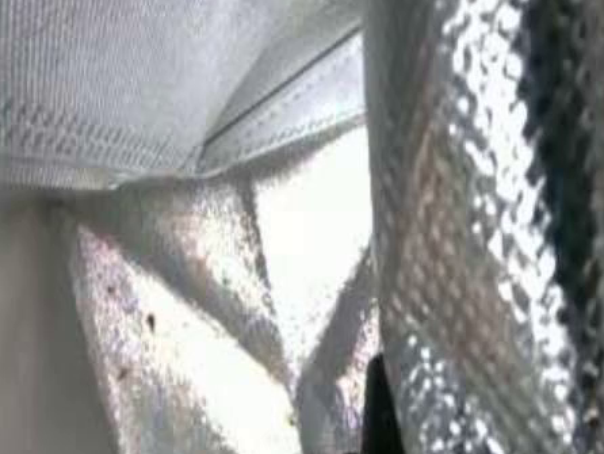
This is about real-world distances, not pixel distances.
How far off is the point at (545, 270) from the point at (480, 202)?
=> 0.3 inches
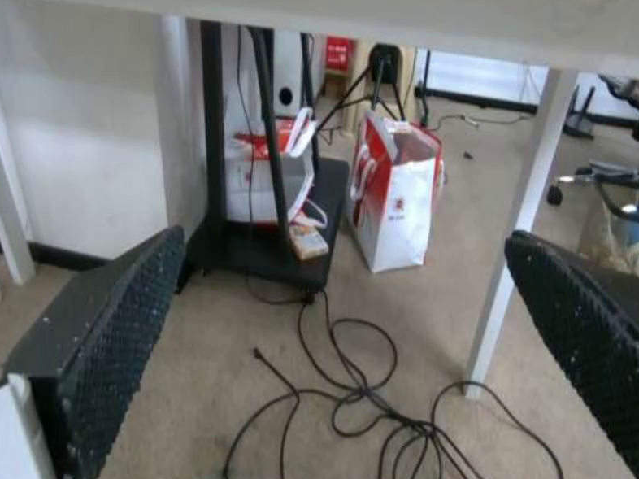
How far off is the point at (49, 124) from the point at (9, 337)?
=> 16.3 inches
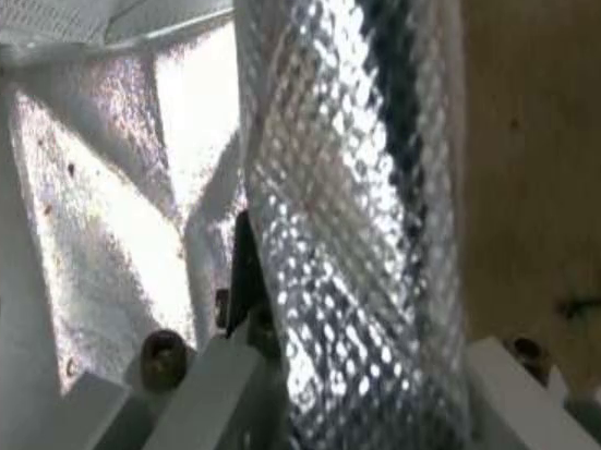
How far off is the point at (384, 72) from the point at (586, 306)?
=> 35.6 inches
